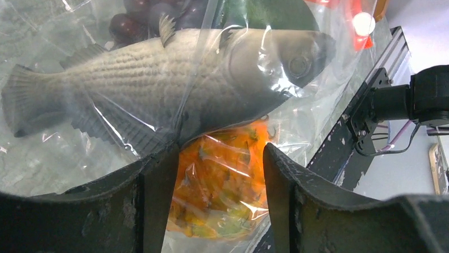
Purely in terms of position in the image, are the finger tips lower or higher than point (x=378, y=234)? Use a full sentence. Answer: The finger tips are higher in the image.
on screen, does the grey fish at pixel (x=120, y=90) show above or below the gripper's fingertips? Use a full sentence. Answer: The grey fish at pixel (x=120, y=90) appears above the gripper's fingertips in the image.
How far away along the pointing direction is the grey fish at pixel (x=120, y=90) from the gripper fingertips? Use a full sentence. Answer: Moving straight along its axis, the tool tip reaches the level of the grey fish after 1.9 centimeters.
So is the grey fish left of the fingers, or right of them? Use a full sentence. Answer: The grey fish is positioned to the gripper's left.
